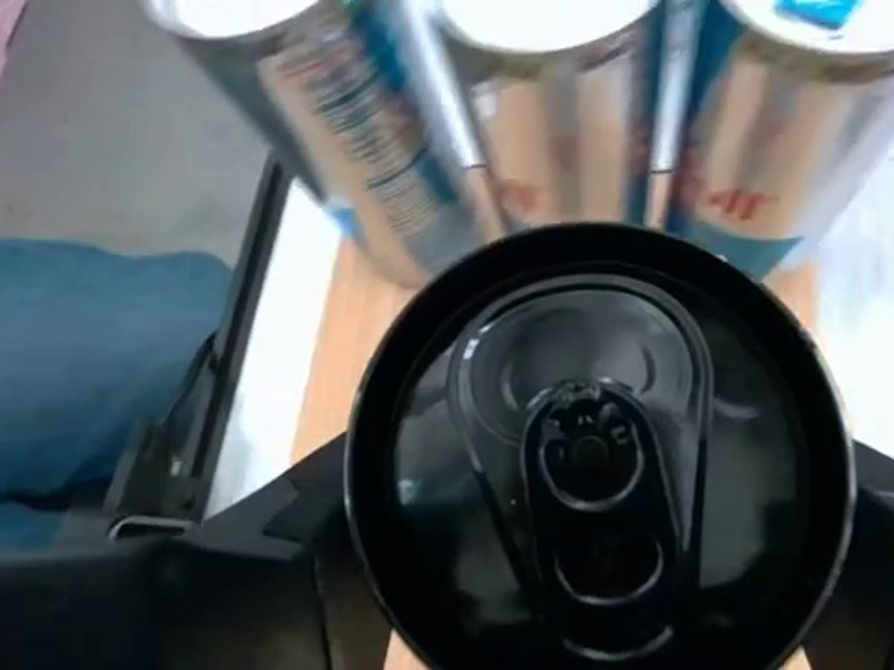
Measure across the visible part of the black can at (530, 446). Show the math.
Actual size ≈ 5.9 cm
Endpoints: (348, 448), (849, 444)
Apparent size = √((849 − 348)² + (448 − 444)²) = 501 px
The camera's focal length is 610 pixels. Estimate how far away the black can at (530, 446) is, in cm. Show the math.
Depth = focal length × actual size / apparent size = 610 × 5.9 / 501 = 7.2 cm
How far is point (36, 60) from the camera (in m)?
1.447
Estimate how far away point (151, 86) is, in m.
1.363
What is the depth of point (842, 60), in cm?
10.6
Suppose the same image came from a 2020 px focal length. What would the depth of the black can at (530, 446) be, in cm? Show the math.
Depth = focal length × actual size / apparent size = 2020 × 5.9 / 501 = 23.8 cm
